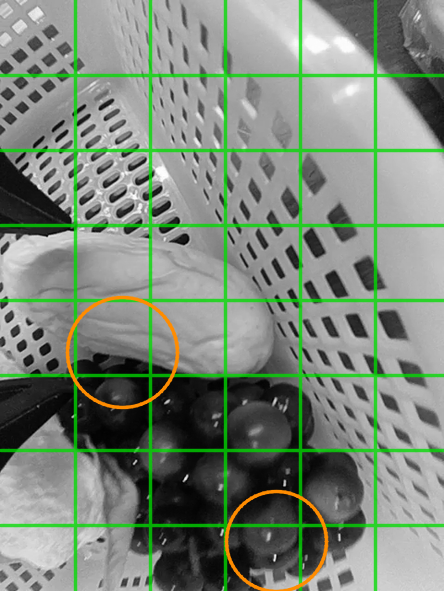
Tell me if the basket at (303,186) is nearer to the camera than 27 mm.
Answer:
No
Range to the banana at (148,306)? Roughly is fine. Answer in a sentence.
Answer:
The depth is 101 mm.
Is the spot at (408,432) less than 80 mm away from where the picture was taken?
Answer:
Yes
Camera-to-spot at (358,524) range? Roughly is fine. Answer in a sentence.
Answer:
The spot at (358,524) sits about 83 mm away.
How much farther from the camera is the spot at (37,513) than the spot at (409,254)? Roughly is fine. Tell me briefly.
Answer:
Around 38 mm, I think.
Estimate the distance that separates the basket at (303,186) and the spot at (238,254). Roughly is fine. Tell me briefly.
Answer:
Looks like 69 mm.
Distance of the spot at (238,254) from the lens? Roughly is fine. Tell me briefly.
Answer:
About 125 mm.
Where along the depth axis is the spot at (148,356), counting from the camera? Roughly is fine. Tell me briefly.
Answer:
Maybe 111 mm.
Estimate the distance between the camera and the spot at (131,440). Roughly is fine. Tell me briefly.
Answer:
About 107 mm.
